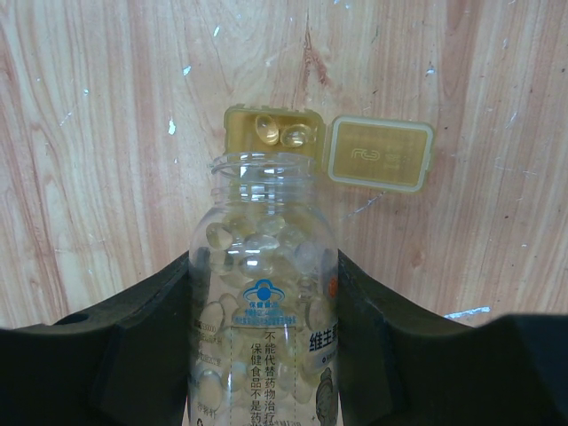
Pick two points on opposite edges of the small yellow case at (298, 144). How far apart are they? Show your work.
Actual size ≈ 8.8 cm
Edge pixels: (226, 136), (431, 159)
Size in pixels = √((431 − 226)² + (159 − 136)²) = 206 px
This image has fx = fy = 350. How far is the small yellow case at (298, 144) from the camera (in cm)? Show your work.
Distance from the camera = focal length × actual size ÷ size in pixels = 350 × 8.8 ÷ 206 = 15.0 cm
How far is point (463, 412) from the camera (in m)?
0.044
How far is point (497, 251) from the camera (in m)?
0.182
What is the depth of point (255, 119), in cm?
15.5
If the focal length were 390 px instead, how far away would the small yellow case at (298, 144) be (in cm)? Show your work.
Distance from the camera = focal length × actual size ÷ size in pixels = 390 × 8.8 ÷ 206 = 16.7 cm
